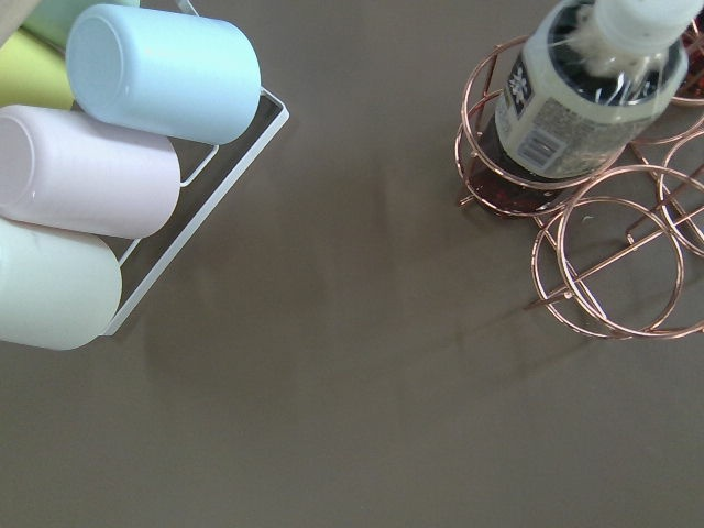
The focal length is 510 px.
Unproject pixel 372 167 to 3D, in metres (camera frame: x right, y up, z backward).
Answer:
(0.015, 0.076, -0.394)

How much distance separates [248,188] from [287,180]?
3.2 centimetres

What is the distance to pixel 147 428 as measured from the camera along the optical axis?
1.259ft

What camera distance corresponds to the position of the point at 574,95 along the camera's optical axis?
0.657 ft

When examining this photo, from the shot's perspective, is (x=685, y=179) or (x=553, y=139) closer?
(x=553, y=139)

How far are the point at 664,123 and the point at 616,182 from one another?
2.19 inches

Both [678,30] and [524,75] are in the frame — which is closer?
[678,30]

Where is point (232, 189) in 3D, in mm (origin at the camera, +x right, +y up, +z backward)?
(-95, 61, -405)

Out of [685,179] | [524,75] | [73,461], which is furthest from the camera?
[73,461]

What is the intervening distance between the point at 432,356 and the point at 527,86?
0.207 meters

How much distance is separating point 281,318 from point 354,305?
5.7 cm

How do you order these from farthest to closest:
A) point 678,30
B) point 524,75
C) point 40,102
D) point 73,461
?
point 73,461, point 40,102, point 524,75, point 678,30

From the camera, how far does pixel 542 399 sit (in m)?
0.355

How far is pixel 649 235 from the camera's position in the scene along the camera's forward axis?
14.16 inches

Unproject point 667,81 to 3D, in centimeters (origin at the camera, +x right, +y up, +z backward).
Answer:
(12.2, 7.2, -19.8)

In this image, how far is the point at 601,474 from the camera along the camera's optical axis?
34.3 centimetres

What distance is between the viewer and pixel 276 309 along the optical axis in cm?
38.6

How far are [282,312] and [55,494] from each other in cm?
22.0

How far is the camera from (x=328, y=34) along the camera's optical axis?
414 millimetres

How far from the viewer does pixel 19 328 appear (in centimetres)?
26.5

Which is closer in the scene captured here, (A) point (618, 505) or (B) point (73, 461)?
(A) point (618, 505)

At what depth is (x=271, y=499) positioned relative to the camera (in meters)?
0.366

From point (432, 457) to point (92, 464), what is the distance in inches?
9.99
